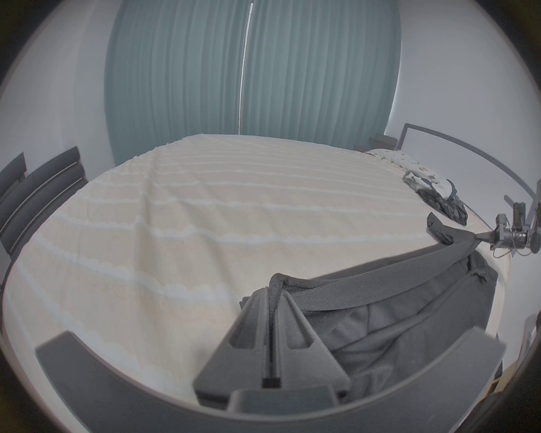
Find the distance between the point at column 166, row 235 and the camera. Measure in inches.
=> 6.3 inches
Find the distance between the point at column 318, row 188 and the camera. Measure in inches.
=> 12.8 inches
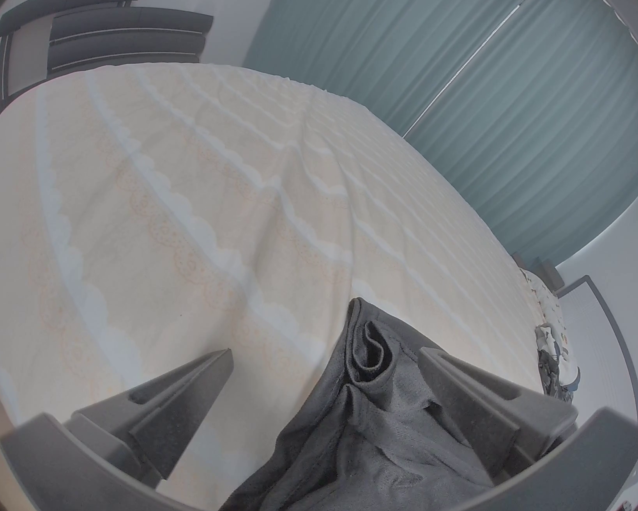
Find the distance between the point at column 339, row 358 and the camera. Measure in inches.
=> 4.4 inches
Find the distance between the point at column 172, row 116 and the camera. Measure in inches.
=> 6.7 inches
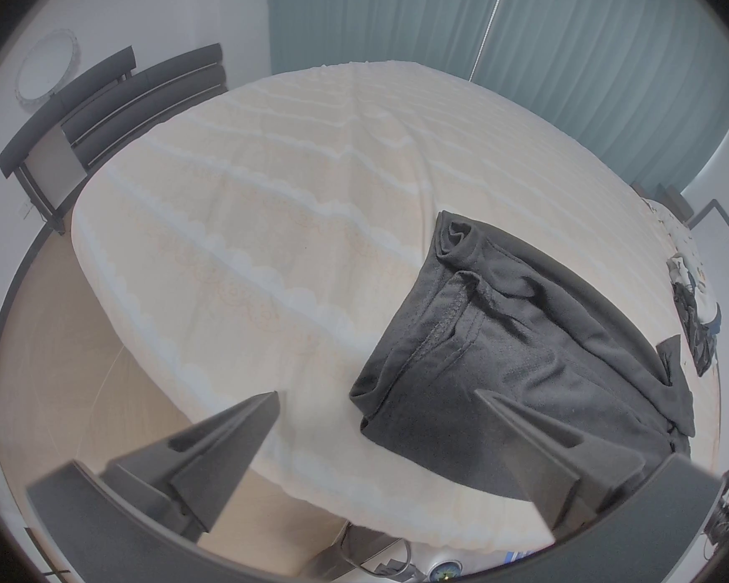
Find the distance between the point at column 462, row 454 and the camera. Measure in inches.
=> 3.8 inches
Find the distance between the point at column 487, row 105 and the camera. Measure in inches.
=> 18.4 inches
